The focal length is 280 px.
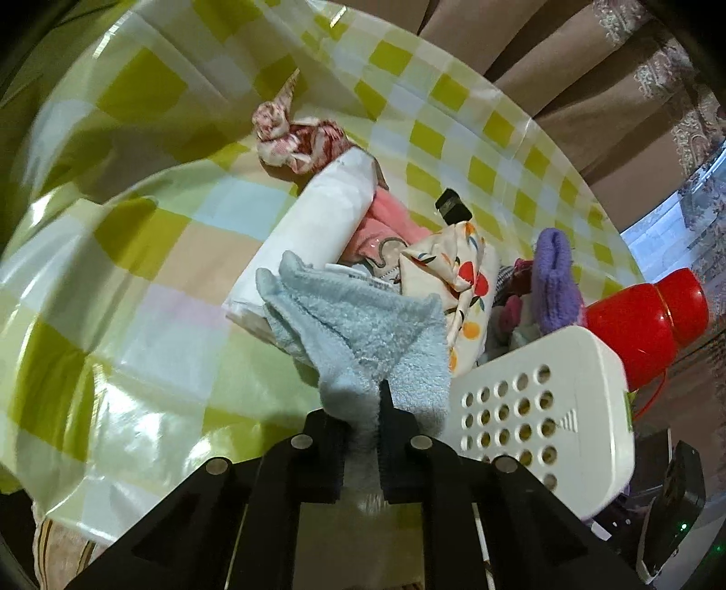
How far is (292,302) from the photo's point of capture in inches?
4.30

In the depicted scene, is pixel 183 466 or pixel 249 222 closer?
pixel 183 466

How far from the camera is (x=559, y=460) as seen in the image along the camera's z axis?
7.6cm

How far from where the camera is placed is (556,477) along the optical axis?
7.4 cm

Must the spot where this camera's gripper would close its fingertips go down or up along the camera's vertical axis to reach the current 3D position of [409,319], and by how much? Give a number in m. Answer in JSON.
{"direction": "up", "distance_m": 0.032}

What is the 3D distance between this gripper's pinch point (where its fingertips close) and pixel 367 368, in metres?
0.029

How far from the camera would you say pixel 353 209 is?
166 millimetres

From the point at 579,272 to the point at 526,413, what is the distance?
0.467 metres

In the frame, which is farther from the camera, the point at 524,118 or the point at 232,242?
the point at 524,118

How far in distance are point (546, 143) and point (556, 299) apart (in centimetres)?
49.7

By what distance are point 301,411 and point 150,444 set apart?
82 millimetres

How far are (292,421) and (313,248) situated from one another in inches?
3.65

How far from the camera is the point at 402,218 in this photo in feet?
0.664

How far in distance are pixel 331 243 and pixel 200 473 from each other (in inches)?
5.19

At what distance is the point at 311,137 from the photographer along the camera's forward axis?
18.3cm

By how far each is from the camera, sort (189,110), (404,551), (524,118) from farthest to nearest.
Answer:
(524,118), (189,110), (404,551)

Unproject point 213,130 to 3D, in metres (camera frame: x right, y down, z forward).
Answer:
(-0.126, -0.160, 0.182)

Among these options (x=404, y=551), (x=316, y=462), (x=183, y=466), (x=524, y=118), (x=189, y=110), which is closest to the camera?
(x=316, y=462)

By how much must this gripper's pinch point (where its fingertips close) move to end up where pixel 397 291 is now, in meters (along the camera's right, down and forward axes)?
(0.026, -0.049, 0.055)

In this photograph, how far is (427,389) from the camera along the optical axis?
10.7cm

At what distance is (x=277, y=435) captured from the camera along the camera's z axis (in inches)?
5.01

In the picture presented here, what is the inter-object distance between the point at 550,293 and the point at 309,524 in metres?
0.171

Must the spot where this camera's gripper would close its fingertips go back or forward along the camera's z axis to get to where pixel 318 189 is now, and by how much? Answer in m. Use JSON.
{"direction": "forward", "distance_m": 0.032}

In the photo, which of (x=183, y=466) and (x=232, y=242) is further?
(x=232, y=242)

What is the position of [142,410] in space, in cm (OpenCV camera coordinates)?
(-10.5, 4.8, 10.1)

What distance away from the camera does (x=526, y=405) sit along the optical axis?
0.104 m

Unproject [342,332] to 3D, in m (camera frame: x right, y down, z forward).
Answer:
(-0.006, 0.007, 0.107)
